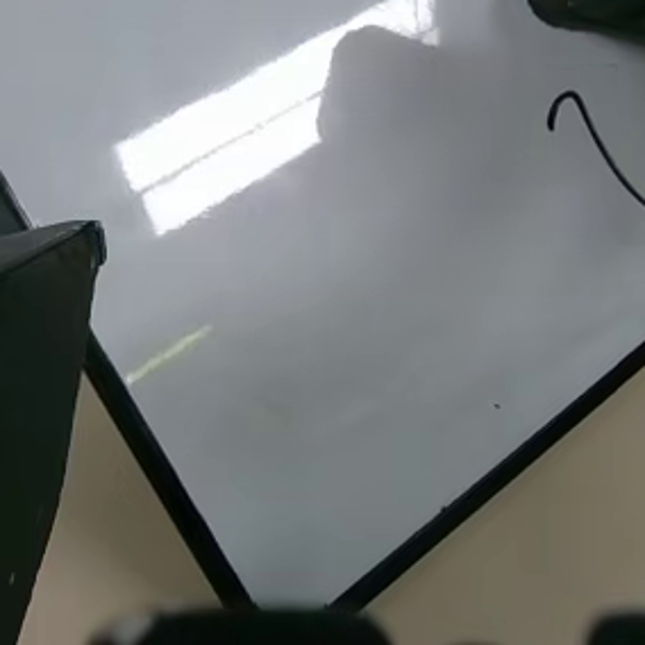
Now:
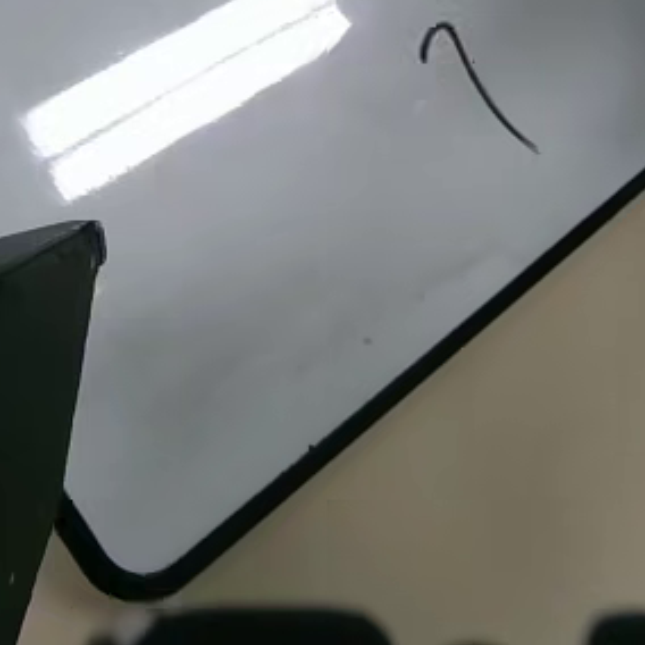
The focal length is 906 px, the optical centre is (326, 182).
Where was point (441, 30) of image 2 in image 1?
[568, 98]
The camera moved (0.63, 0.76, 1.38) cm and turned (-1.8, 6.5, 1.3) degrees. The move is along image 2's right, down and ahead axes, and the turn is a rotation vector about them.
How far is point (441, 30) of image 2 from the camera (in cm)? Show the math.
Match in image 1: (568, 98)
Lens distortion: small
Without the rotation = (568, 98) rotated by (1.8, -6.5, -1.3) degrees = (459, 67)
Disparity in y = 67 - 30 = 37 px
Pixels from centre = 67 - 182 = -115 px
Depth = (focal length * move down - pixels from centre * move ahead) / disparity = (906 * 0.76 - (-115) * 1.38) / 37 = (688.56 - (-158.7)) / 37 = 847.26 / 37 = 22.9 cm
